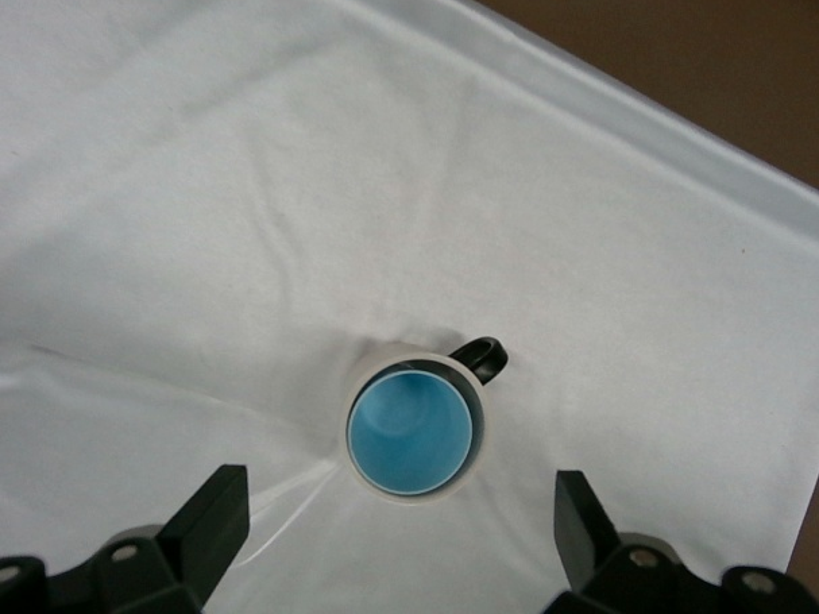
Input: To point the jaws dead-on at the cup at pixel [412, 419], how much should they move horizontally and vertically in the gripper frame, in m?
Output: 0.006 m left / 0.038 m down
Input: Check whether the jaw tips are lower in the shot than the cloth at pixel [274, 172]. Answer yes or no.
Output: yes
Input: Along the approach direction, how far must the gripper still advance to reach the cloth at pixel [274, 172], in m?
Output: 0.213 m
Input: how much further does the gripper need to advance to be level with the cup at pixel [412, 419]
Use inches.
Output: 7.4 in
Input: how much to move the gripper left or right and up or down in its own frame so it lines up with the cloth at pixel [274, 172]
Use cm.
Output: 10.3 cm left / 13.1 cm up
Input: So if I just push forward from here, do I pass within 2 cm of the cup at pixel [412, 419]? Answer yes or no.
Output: no
